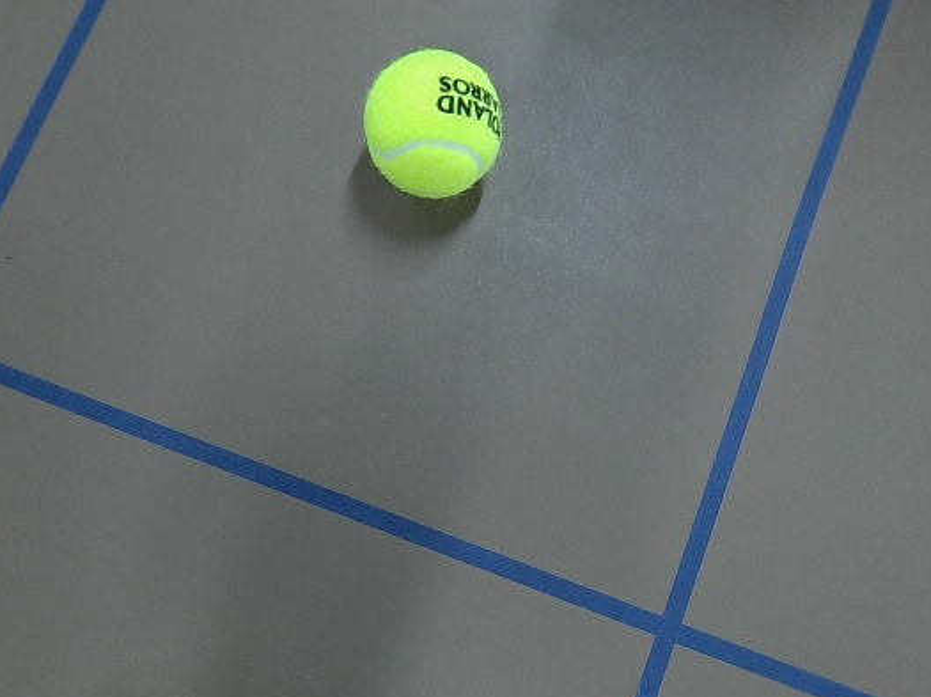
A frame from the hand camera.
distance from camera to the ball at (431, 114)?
373 mm
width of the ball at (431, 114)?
65 mm
